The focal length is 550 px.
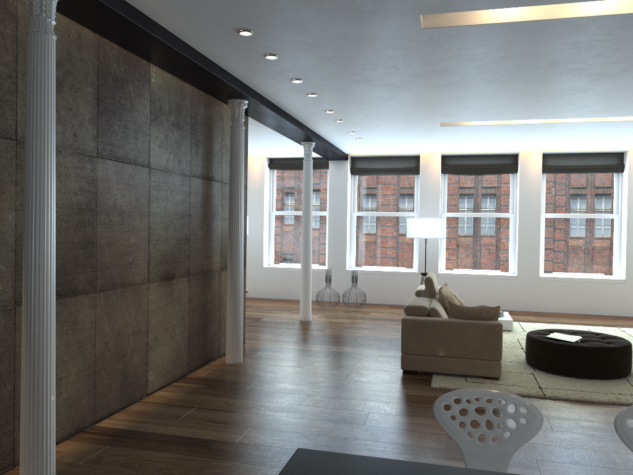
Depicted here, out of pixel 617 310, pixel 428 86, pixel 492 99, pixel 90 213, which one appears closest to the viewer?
pixel 90 213

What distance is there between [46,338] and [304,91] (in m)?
3.85

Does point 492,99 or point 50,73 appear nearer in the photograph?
point 50,73

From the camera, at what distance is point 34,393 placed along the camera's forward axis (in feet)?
10.4

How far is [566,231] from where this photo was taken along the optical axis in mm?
10420

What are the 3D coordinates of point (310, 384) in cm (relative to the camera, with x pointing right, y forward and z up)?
(-6, 528, -141)

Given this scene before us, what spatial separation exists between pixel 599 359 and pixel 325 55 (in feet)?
13.2

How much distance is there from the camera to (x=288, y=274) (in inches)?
451

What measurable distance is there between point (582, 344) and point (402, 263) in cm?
569

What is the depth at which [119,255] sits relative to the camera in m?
4.37

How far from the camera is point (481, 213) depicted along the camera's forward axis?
426 inches

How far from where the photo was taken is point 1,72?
3215 mm

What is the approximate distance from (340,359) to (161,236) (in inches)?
101

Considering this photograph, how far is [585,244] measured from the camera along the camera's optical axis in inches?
407

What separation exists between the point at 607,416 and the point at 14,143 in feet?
15.8

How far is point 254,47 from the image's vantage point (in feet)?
15.0

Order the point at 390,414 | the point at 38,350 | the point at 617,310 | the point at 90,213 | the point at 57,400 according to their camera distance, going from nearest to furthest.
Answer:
the point at 38,350 < the point at 57,400 < the point at 90,213 < the point at 390,414 < the point at 617,310

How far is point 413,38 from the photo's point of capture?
169 inches

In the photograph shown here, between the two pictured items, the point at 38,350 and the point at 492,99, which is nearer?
the point at 38,350

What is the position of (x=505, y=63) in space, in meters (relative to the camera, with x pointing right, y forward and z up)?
(1.69, 4.88, 1.55)

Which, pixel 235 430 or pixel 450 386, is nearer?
pixel 235 430

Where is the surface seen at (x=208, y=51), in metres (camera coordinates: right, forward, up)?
(-0.92, 4.67, 1.59)

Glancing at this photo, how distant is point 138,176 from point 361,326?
479 cm
